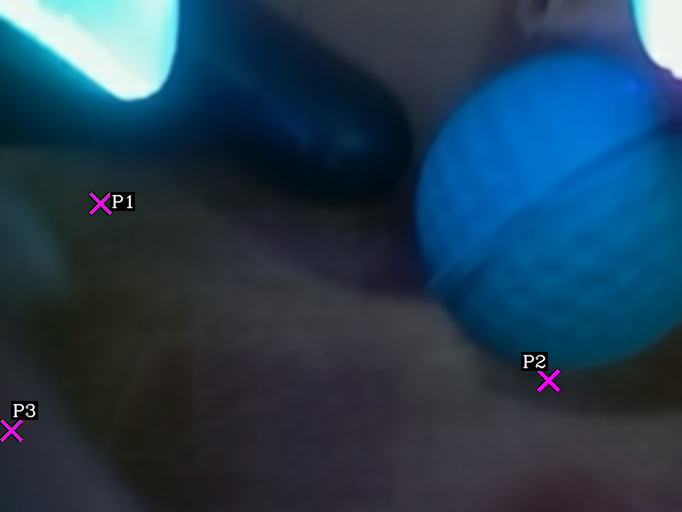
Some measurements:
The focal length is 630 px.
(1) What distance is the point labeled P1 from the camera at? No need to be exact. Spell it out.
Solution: one hundred fifteen millimetres
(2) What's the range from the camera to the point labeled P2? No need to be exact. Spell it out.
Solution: one hundred four millimetres
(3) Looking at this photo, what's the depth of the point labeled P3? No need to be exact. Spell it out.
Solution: one hundred fourteen millimetres
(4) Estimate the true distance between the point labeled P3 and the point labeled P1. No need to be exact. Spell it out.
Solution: forty-two millimetres
